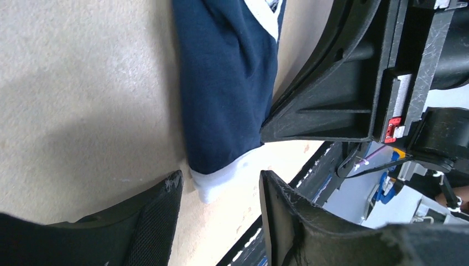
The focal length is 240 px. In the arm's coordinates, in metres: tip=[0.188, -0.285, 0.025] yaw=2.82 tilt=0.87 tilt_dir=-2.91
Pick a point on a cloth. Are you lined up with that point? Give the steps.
Cloth: pixel (228, 29)
Going straight down, the gripper lands at: (216, 170)
Offset right in the picture ~ 0.008 m
Offset up in the picture ~ 0.084 m
Picture right, in the arm's axes = (cos(yaw), sin(yaw)) = (cos(2.82), sin(2.82)) = (-0.949, 0.316)
Picture up, in the arm's axes = (-sin(yaw), cos(yaw)) = (-0.316, -0.949)
Move = offset right * picture right + offset up * picture up = 0.008 * (-0.949, 0.316) + 0.084 * (-0.316, -0.949) = (-0.034, -0.077) m
New position = tip + move = (0.188, -0.285) + (-0.034, -0.077) = (0.154, -0.362) m
Distance to move = sqrt((-0.034)**2 + (-0.077)**2) = 0.084 m
Lined up (within 0.02 m)? 0.084 >= 0.02, so no
